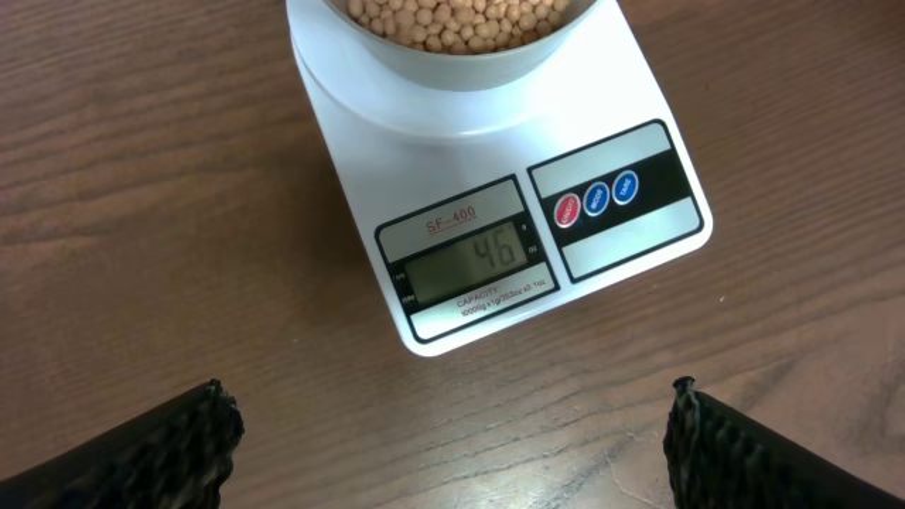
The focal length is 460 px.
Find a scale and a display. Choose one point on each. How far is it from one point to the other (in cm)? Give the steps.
Scale: pixel (523, 190), depth ≈ 20.7 cm
Display: pixel (485, 255), depth ≈ 20.4 cm
Gap in the image plane ≈ 3.4 cm
Depth gap = 20.7 − 20.4 = 0.3 cm
Straight-line distance = √(gap in the image plane² + depth gap²) = √(3.4² + 0.3²) = 3.4 cm
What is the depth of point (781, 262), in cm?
22.4
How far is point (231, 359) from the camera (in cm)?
21.1
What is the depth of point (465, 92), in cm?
19.2
